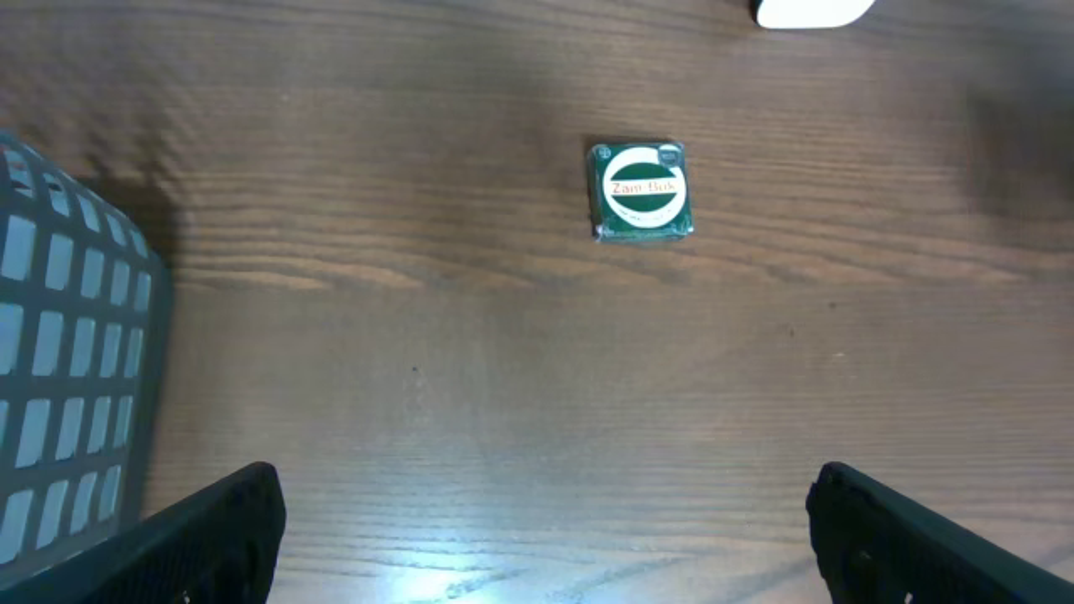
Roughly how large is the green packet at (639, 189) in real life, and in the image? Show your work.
Actual span ≈ 6.6 cm
Edges: (636, 143), (643, 241)
Span in the image = √((643 − 636)² + (241 − 143)²) = 98 px
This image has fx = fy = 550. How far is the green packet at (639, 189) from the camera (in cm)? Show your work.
Distance from the camera = focal length × actual span / span in the image = 550 × 6.6 / 98 = 37.0 cm
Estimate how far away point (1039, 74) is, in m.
0.438
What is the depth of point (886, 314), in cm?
39.2
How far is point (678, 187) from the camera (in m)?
0.364
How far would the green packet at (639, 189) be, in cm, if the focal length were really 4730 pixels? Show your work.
Distance from the camera = focal length × actual span / span in the image = 4730 × 6.6 / 98 = 318.6 cm
